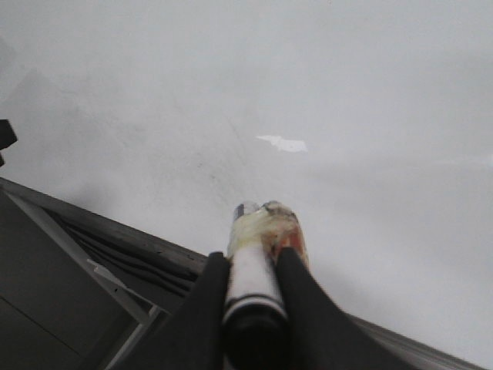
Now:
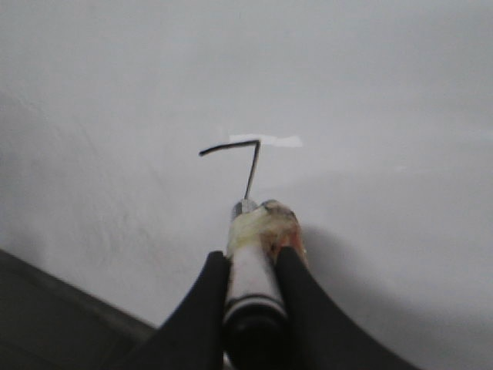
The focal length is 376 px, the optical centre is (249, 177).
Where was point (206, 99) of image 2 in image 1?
[292, 84]
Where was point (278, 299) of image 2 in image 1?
on the gripper
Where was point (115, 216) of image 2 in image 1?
[196, 173]
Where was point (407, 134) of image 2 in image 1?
[444, 115]
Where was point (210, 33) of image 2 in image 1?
[303, 38]
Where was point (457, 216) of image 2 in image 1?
[472, 170]
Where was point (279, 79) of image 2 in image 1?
[354, 73]
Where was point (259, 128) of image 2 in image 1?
[334, 107]
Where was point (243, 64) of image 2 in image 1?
[326, 61]
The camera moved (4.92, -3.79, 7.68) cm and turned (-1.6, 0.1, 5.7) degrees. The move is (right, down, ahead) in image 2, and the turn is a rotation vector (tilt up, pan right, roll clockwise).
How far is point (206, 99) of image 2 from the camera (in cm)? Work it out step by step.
Same point in image 1: (292, 84)
Lens distortion: small
Corrected for the turn = (292, 84) rotated by (1.6, -0.1, -5.7) degrees = (282, 69)
Disparity in x = 282 − 206 = 76 px
Pixels from centre = 282 − 249 = 33 px
Depth = (focal length × move right − pixels from centre × move ahead) ÷ disparity = (376 × 4.92 − 33 × 7.68) ÷ 76 = (1849.92 − 253.44) ÷ 76 = 1596.48 ÷ 76 = 21.0 cm
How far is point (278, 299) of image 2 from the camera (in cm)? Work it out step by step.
Same point in image 1: it moves with the camera, so can't triangulate
Depth by eye ≈ 7.7 cm
